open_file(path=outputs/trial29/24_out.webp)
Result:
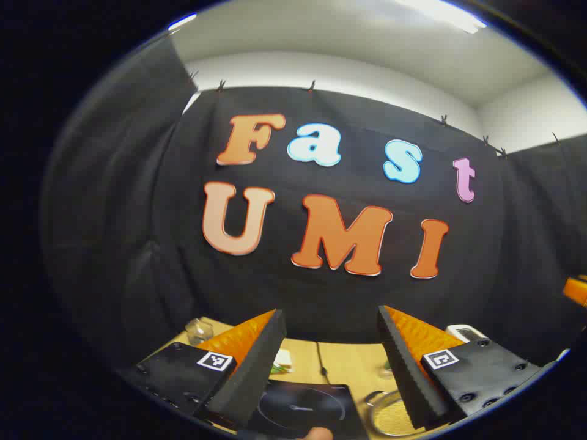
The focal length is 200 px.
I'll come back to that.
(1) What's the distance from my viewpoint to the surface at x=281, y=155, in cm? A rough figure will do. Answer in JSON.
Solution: {"answer_cm": 74}
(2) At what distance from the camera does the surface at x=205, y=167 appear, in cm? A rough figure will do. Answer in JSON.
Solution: {"answer_cm": 76}
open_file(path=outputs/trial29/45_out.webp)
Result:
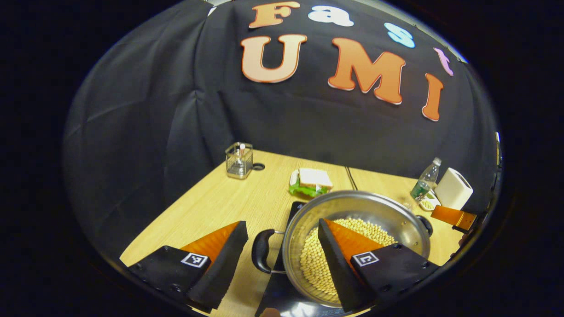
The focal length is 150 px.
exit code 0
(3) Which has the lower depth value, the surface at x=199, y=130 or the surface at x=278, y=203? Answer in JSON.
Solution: {"answer": "surface at x=278, y=203"}
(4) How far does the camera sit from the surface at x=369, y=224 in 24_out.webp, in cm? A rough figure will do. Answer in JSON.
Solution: {"answer_cm": 68}
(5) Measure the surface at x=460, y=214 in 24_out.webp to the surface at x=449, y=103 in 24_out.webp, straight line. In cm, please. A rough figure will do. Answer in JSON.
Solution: {"answer_cm": 100}
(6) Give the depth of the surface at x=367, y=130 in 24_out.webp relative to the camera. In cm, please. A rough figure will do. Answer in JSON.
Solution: {"answer_cm": 73}
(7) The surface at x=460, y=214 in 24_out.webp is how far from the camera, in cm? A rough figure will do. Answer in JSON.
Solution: {"answer_cm": 62}
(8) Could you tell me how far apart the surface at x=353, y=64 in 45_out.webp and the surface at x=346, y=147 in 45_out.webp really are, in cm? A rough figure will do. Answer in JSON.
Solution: {"answer_cm": 42}
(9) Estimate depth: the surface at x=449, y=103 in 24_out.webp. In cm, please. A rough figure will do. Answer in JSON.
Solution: {"answer_cm": 79}
